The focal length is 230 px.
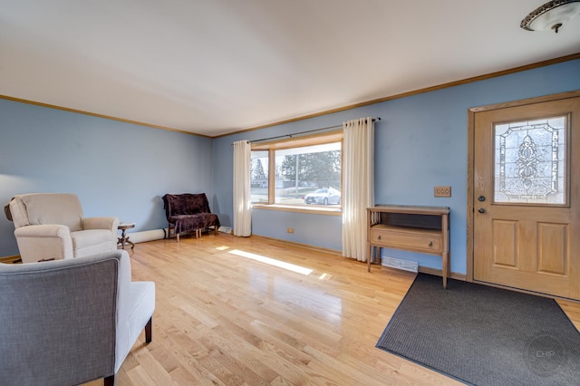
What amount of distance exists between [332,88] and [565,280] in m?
3.22

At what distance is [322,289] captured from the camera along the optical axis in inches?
101

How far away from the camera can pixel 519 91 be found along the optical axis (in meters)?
2.52

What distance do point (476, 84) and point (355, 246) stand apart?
2.53 m

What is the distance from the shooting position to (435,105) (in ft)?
9.83

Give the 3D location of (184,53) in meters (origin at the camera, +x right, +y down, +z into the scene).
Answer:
(-1.02, -1.35, 2.25)

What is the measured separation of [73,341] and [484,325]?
2.74 m

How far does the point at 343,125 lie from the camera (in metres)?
3.70

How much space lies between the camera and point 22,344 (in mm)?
949

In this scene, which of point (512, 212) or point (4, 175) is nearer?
point (512, 212)

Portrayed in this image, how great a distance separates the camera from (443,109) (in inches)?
116

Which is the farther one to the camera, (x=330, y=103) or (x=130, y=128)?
(x=130, y=128)

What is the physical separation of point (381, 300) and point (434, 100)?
8.42 ft

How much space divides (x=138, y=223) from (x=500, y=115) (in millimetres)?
6012

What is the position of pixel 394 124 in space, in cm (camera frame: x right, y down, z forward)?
(149, -97, 330)

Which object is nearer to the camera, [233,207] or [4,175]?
[4,175]

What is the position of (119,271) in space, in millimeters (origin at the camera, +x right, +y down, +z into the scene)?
(-787, 361, 1067)

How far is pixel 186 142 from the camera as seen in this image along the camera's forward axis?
5.45m

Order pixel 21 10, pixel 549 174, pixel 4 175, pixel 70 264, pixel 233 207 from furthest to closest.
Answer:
pixel 233 207 → pixel 4 175 → pixel 549 174 → pixel 21 10 → pixel 70 264

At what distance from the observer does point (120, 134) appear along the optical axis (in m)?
4.40

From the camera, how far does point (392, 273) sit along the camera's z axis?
3061 millimetres

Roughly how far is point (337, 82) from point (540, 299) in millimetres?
3160

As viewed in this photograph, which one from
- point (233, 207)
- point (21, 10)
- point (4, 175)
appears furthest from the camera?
point (233, 207)
